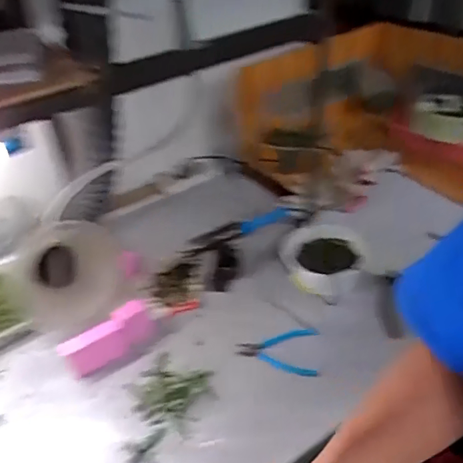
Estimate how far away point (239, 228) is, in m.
1.07
